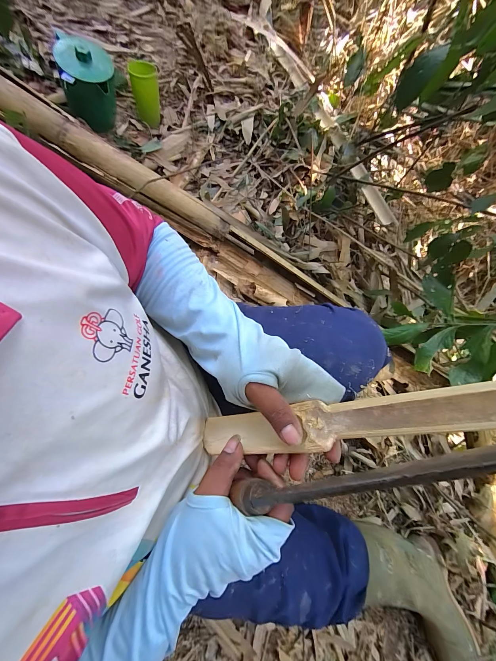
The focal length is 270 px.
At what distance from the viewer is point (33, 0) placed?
1.06 metres

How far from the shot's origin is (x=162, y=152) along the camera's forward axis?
0.79 meters

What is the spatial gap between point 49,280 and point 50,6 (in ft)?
5.51

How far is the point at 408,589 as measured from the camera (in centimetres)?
57.1

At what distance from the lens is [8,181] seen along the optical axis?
159 mm

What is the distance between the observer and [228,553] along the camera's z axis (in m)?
0.21

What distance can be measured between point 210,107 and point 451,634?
1.59 meters

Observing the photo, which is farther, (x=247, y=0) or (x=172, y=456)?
(x=247, y=0)

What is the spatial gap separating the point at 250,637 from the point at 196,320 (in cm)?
65.5

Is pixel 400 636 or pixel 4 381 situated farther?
pixel 400 636

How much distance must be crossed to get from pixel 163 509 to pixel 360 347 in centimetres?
26.1

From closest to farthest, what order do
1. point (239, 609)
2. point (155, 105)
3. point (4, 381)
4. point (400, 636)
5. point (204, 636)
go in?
point (4, 381) < point (239, 609) < point (204, 636) < point (400, 636) < point (155, 105)

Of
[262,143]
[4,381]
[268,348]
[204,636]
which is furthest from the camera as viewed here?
[262,143]

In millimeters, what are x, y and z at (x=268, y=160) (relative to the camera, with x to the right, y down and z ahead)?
(66, -542, 854)

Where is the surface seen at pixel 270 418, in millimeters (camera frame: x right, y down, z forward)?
(20, 76, 232)

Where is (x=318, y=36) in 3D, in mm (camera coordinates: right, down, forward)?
(466, -1950, 1773)

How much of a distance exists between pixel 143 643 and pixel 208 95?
124.8cm

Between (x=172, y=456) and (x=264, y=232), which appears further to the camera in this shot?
(x=264, y=232)

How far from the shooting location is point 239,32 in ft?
4.46

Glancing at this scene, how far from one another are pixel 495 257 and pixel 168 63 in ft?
5.15

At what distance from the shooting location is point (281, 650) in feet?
1.77

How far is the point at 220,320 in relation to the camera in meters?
0.27

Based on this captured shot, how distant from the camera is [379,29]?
171.8 cm
